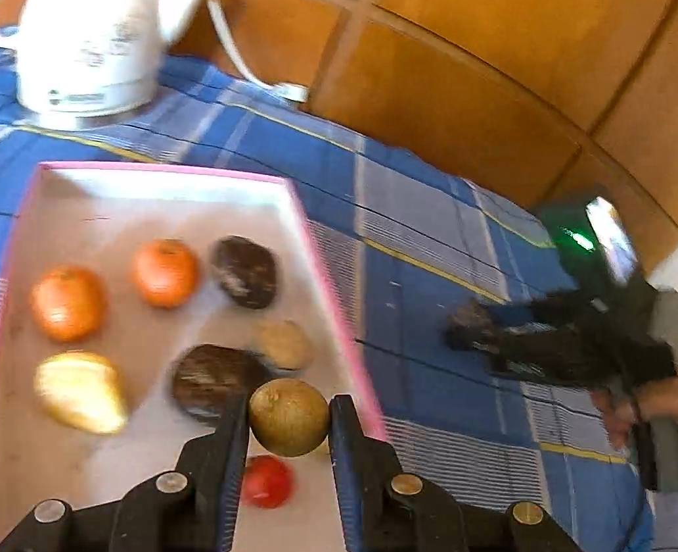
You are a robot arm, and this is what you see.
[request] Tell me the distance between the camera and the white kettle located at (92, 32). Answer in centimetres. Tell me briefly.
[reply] Somewhere near 24.7 cm.
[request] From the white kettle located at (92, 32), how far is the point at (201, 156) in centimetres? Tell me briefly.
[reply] Close to 15.5 cm.
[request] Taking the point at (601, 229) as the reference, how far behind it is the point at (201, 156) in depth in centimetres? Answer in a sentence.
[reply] The point at (201, 156) is 14.6 cm farther back.
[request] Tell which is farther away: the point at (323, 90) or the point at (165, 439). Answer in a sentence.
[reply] The more distant is the point at (323, 90).
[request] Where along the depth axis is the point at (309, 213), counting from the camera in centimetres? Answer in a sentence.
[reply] It's roughly 34.7 cm from the lens.
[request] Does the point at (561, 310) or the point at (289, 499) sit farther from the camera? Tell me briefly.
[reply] Probably the point at (561, 310).
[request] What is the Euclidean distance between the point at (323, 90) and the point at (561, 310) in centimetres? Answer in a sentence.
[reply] It's about 39.7 cm.
